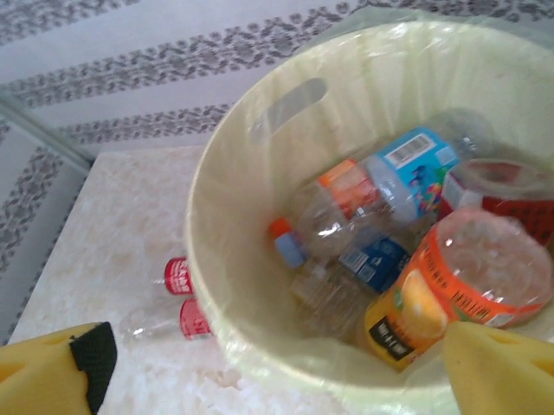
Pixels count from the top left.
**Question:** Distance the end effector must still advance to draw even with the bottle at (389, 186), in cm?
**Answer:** 20.4 cm

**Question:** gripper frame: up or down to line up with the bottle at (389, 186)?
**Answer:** down

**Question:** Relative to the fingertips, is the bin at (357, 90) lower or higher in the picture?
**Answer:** higher

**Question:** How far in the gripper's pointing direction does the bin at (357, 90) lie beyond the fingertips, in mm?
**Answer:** 267 mm

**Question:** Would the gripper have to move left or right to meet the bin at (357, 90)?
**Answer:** right

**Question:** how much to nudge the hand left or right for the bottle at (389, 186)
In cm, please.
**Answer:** 9.7 cm to the right

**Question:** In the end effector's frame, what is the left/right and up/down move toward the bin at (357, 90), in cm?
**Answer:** 7.5 cm to the right, then 3.6 cm up

